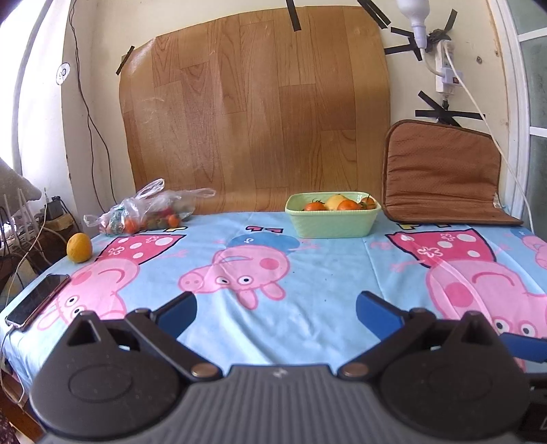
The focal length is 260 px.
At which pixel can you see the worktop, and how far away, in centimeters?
(324, 280), 32.5 centimeters

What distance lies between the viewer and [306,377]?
56mm

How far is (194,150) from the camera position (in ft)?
2.14

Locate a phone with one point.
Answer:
[37,300]

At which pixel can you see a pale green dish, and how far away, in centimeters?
(331, 222), 42.5 centimeters

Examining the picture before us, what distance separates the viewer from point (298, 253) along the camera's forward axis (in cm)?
40.0

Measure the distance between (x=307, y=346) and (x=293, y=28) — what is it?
666mm

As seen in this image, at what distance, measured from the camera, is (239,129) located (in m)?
0.61

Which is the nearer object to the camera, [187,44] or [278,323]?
[278,323]

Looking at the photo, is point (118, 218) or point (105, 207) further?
point (105, 207)

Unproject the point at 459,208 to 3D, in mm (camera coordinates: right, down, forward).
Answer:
(460, -69, 534)

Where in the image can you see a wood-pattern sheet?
(256,102)

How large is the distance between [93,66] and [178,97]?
0.42 meters

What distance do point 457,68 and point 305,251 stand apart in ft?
2.10

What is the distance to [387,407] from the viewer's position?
0.04 meters

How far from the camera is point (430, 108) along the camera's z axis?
0.51 metres

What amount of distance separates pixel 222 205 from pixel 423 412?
2.236 feet

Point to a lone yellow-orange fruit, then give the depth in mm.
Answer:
[79,247], 407 mm

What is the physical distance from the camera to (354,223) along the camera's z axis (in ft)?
1.38

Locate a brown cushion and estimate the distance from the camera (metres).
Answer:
(441, 174), 0.553 metres

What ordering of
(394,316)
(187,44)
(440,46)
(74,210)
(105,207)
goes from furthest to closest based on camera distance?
(105,207), (74,210), (187,44), (440,46), (394,316)

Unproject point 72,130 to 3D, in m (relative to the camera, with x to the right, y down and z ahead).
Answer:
(-0.652, -0.328, 0.552)

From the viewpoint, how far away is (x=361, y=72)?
0.49 metres
